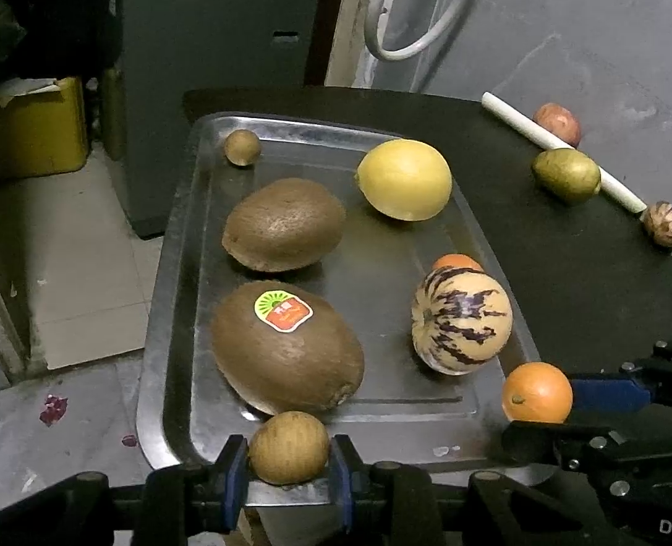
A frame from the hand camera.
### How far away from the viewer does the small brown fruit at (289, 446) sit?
0.148 m

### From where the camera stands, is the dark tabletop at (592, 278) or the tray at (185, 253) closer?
the tray

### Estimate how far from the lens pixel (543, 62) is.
0.563 m

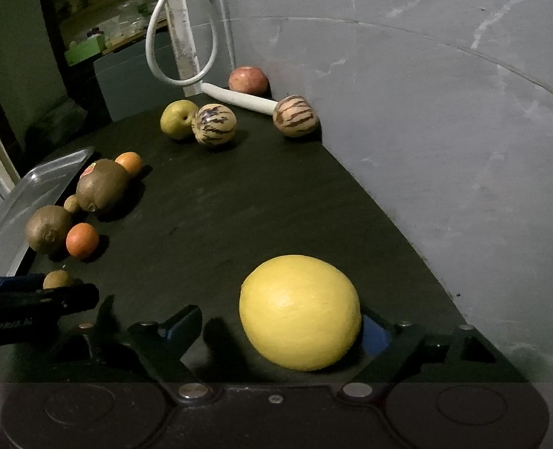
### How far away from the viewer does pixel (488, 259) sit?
0.123 m

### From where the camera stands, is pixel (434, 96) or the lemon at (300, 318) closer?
the lemon at (300, 318)

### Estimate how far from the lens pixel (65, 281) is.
0.176 m

